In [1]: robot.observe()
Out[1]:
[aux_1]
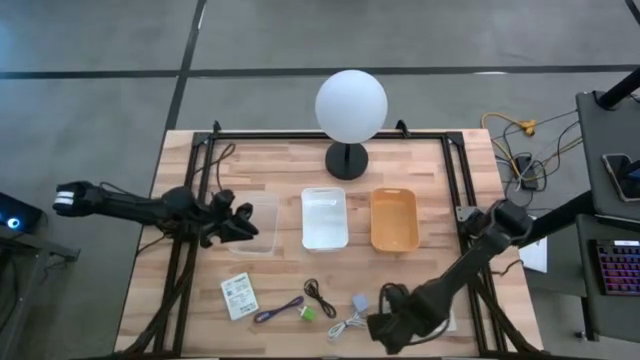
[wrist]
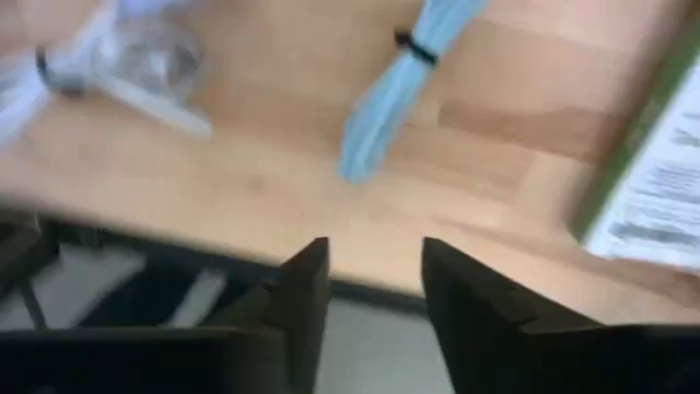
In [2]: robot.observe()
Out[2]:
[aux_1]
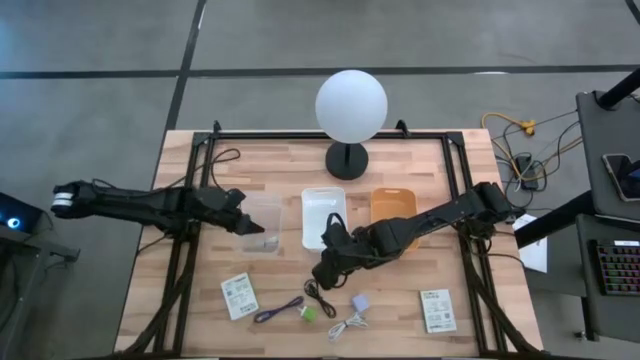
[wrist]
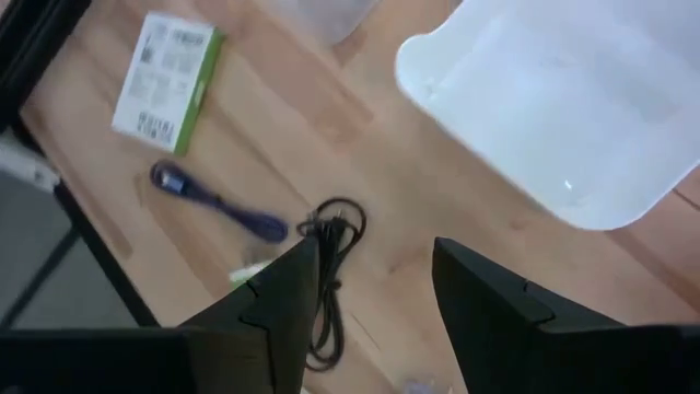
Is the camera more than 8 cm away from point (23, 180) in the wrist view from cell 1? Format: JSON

{"answer": true}

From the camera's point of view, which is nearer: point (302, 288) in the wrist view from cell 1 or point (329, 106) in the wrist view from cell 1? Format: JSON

{"answer": "point (302, 288) in the wrist view from cell 1"}

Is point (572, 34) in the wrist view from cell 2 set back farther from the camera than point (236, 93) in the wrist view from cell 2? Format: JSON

{"answer": false}

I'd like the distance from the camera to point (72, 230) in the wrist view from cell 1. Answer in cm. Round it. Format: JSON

{"answer_cm": 19}

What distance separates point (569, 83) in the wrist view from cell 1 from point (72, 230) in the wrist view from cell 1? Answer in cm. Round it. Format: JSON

{"answer_cm": 24}

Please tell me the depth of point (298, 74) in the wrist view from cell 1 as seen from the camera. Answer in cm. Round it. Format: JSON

{"answer_cm": 14}

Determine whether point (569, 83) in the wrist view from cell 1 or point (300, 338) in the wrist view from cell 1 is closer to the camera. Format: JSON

{"answer": "point (300, 338) in the wrist view from cell 1"}

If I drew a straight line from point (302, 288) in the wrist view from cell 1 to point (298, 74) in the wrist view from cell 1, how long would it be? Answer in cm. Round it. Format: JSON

{"answer_cm": 9}

